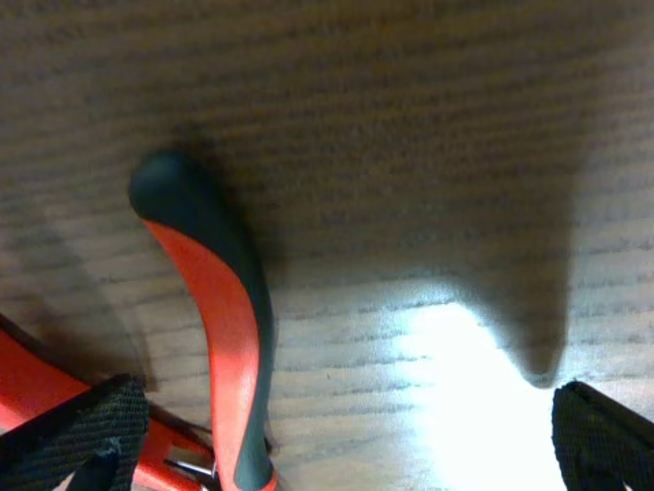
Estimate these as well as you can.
Question: Depth estimate for point (436, 334), please.
Answer: 3.7 in.

Question: Seen from the camera, which is farther off, point (339, 355) or point (387, 119)?
Answer: The farther one is point (339, 355).

Question: Calculate the distance from point (500, 216) to point (387, 119).
Answer: That's roughly 1.1 in.

Question: Of point (120, 60) and point (533, 404), which is a longer way from the camera?
Answer: Point (533, 404), by depth.

Question: How far is point (68, 457) from where the picture was taken?
Answer: I'd say 2.9 in.

